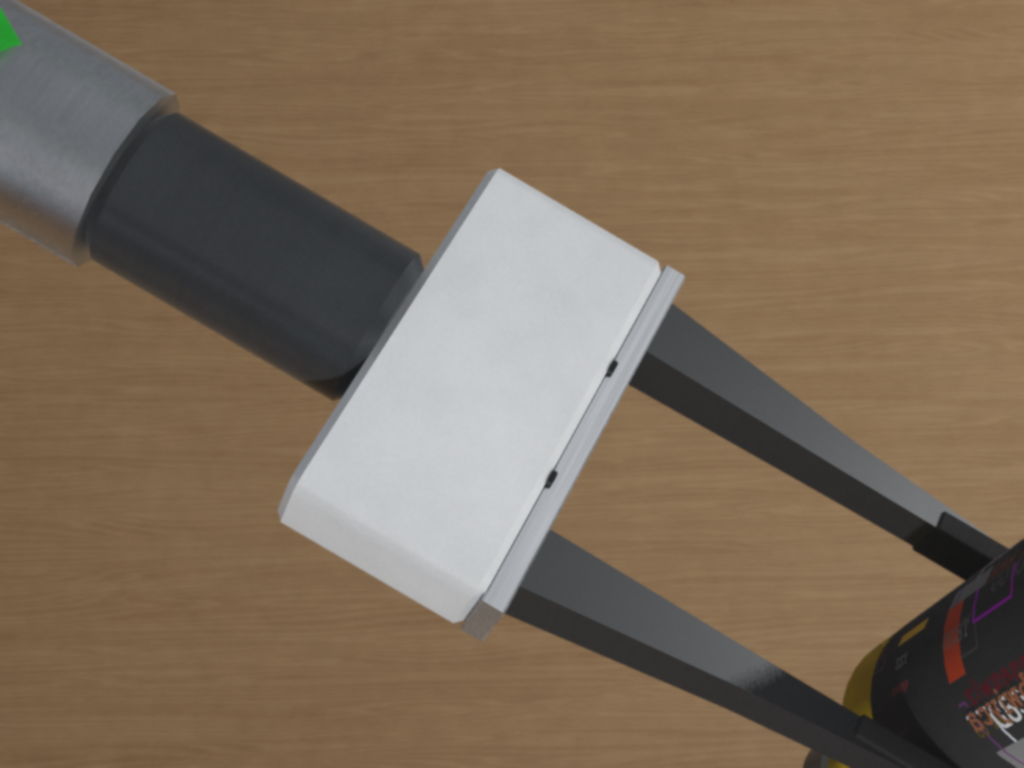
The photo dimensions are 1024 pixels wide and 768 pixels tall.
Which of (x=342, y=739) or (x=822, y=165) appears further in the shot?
(x=822, y=165)

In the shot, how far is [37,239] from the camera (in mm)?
424

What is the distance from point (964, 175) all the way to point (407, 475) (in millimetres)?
1505

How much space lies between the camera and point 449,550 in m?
0.397

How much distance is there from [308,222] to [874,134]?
1.491 m

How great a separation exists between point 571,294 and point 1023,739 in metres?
0.143

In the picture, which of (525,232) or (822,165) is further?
(822,165)

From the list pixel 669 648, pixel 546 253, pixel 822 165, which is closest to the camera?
pixel 669 648

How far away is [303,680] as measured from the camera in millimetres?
1588

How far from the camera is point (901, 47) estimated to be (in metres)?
1.879

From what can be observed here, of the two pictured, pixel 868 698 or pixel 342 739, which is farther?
pixel 342 739

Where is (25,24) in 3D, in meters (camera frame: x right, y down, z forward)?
(-0.111, -0.082, 0.418)

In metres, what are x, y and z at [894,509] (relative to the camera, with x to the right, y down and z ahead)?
(0.093, 0.030, 0.443)

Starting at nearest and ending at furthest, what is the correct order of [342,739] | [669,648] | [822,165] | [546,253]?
[669,648] → [546,253] → [342,739] → [822,165]

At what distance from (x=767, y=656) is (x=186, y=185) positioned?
4.125 feet

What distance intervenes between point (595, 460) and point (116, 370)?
45.6 centimetres

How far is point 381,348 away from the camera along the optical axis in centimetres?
41.6

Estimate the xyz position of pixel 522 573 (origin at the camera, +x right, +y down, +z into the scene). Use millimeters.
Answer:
(2, 42, 403)

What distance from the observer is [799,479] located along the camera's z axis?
45.2 centimetres

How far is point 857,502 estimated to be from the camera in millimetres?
448

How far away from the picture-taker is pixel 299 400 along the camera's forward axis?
1702 mm

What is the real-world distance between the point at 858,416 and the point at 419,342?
1328 millimetres

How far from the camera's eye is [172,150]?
1.361 feet
